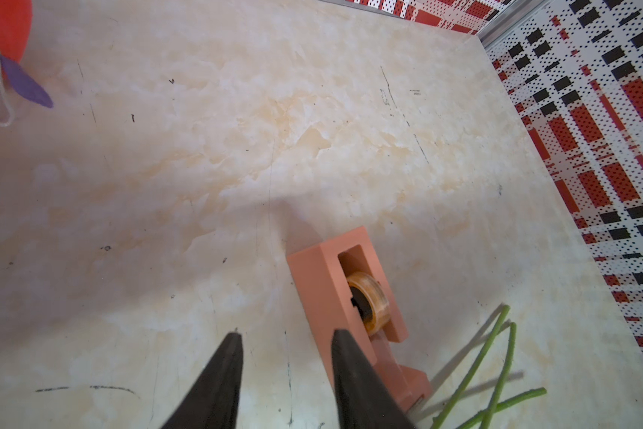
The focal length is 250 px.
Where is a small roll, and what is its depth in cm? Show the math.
Position in the image: (369, 296)
Endpoints: (357, 306), (384, 294)
Span in pixels = sqrt((384 - 357)^2 + (306 - 294)^2) = 30 px
True span: about 2.0 cm
Distance = focal length * true span / span in pixels = 250 * 2.0 / 30 = 16.7 cm
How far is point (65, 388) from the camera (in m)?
0.140
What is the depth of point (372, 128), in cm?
31.3
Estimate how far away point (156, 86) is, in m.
0.215
